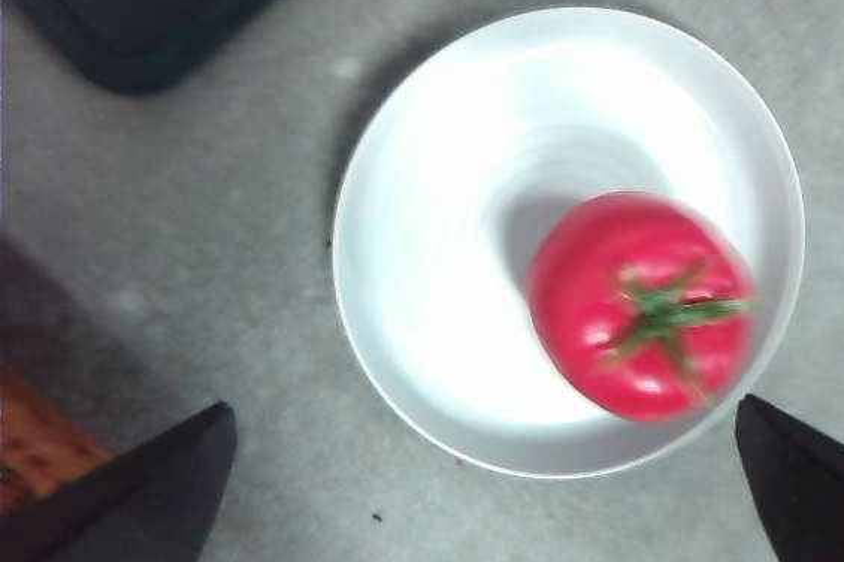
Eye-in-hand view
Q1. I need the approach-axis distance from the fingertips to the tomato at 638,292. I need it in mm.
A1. Still 101 mm.

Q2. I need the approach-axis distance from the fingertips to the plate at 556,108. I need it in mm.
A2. Still 169 mm.

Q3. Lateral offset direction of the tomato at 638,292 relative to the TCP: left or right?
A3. It's right for the tomato at 638,292.

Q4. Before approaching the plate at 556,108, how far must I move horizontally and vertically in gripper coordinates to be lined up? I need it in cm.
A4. You'd move 2.6 cm to the right and 3.1 cm up.

